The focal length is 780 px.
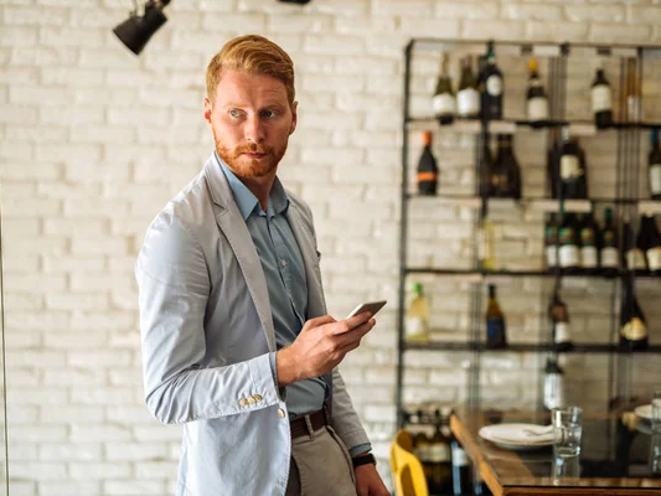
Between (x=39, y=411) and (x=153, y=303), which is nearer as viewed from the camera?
(x=153, y=303)

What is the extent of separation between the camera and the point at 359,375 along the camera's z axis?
3.29m

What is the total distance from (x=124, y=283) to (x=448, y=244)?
1356 millimetres

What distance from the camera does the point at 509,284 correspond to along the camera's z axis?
3365 mm

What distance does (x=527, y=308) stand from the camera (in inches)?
132

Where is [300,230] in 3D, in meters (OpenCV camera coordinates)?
(-0.06, -0.04, 1.60)

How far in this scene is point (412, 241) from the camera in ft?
10.9

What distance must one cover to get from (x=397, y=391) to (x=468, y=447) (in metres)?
1.05

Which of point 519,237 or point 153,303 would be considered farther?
point 519,237

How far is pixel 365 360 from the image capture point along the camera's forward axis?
3291 millimetres

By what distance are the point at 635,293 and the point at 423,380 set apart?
3.28 feet

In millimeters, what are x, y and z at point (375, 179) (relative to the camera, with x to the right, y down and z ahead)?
(187, -288, 3277)

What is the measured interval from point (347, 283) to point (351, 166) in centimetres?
49

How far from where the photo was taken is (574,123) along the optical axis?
3137 mm

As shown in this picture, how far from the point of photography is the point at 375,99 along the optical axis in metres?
3.27

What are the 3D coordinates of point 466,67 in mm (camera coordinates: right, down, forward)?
(576, -762, 3299)

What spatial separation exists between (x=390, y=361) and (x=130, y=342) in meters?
1.08

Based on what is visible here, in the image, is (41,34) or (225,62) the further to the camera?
(41,34)

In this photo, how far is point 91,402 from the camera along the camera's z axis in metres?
3.21

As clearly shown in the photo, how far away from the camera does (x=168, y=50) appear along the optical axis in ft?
10.5

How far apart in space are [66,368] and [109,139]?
950 mm
